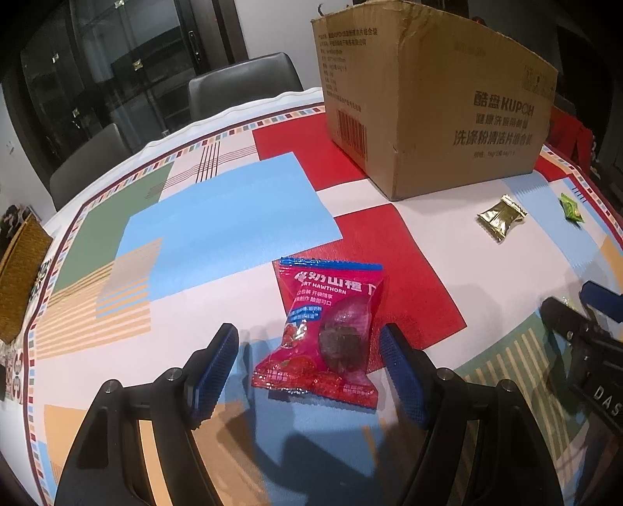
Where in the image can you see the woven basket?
[19,280]

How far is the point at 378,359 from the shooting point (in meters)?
0.114

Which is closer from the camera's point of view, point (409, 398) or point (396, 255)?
point (409, 398)

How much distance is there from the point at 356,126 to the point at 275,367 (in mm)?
192

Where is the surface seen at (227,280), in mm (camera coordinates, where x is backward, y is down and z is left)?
(-158, 11, 55)

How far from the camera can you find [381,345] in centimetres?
11.1

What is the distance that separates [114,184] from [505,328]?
0.609 metres

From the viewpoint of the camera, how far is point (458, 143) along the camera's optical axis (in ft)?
0.454

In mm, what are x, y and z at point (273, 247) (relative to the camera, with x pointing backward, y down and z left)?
(-169, -12, 25)

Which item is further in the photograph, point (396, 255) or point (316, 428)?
point (396, 255)

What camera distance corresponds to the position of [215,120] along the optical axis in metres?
0.421

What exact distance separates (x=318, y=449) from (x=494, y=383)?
10.1cm

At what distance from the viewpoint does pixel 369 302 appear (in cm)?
11.7

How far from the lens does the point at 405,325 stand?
0.401 ft

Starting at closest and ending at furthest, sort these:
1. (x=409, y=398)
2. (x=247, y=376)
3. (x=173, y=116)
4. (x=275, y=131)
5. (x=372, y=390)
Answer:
(x=409, y=398) → (x=372, y=390) → (x=247, y=376) → (x=275, y=131) → (x=173, y=116)

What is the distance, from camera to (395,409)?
9.7cm

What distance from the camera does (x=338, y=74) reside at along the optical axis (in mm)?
161

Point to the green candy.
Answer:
(570, 208)

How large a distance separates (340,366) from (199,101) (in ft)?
2.842
